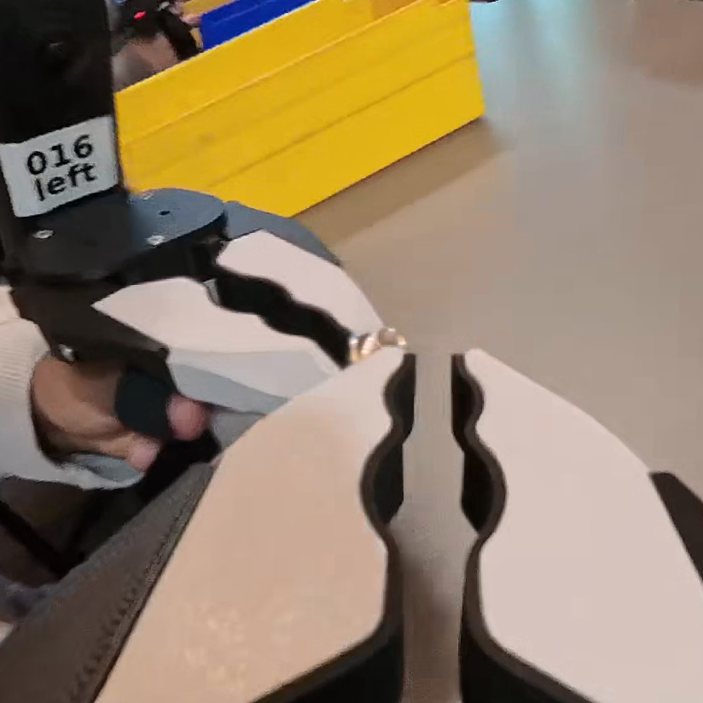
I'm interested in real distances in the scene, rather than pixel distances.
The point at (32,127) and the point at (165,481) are 5.6 in apart.
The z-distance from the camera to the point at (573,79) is 23.1 in.
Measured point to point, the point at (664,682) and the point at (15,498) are 72.7 in apart.
